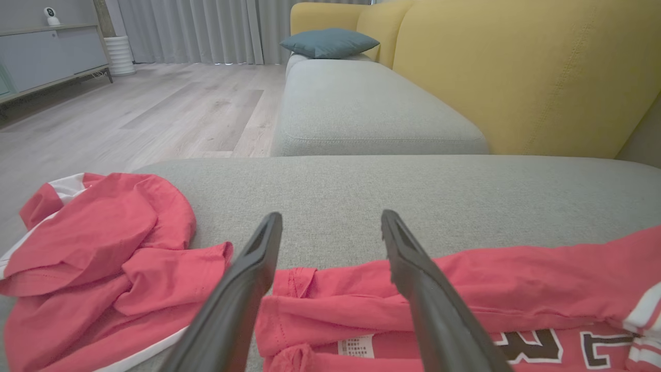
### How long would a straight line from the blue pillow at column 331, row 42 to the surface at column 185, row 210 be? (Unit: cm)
156.8

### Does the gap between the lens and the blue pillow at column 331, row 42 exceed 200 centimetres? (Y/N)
N

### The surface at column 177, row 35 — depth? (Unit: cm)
307.9

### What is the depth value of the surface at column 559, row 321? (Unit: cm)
18.1

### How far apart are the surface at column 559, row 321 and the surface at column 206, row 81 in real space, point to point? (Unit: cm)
294.0

